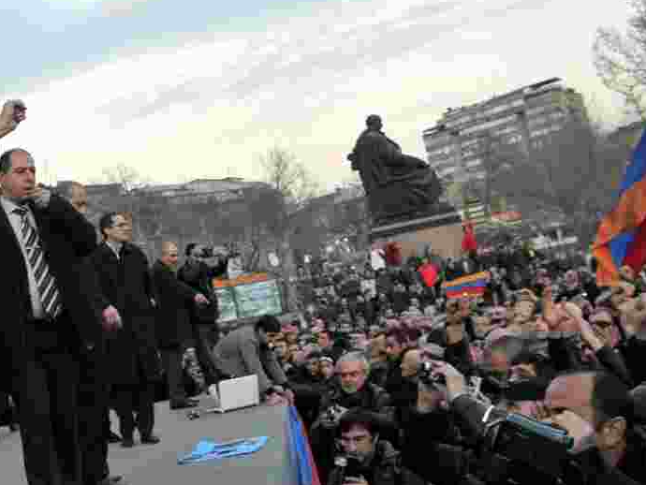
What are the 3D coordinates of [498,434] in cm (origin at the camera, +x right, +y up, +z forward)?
(51, -56, 270)

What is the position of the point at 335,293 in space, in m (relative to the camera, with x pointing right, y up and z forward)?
(0.55, -2.27, 41.00)

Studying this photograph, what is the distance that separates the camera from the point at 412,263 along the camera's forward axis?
106 ft

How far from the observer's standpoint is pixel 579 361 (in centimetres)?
648

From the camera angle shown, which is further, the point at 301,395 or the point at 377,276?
the point at 377,276

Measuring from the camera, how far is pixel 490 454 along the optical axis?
2.73m

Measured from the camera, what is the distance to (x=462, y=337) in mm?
9870

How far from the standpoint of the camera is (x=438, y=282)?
29.7 metres

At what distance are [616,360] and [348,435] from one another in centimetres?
204

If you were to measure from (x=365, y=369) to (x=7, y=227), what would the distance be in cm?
344

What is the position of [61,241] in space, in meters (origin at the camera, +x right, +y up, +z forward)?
(-1.33, 0.01, 4.61)

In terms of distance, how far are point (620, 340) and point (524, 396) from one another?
3367 millimetres

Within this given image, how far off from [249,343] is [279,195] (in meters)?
65.7

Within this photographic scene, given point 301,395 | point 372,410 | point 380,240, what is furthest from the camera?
point 380,240

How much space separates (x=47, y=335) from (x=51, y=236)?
0.52 metres

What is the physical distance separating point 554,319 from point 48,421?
4721 mm

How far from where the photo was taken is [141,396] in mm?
6992

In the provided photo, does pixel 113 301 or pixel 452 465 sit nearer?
pixel 452 465

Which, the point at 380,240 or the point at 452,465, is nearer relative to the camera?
the point at 452,465

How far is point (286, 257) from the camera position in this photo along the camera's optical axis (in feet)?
237

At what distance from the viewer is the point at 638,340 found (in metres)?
6.68

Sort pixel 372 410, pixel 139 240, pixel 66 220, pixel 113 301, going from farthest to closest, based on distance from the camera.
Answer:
pixel 139 240 → pixel 113 301 → pixel 372 410 → pixel 66 220

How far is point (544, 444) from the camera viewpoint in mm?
2621
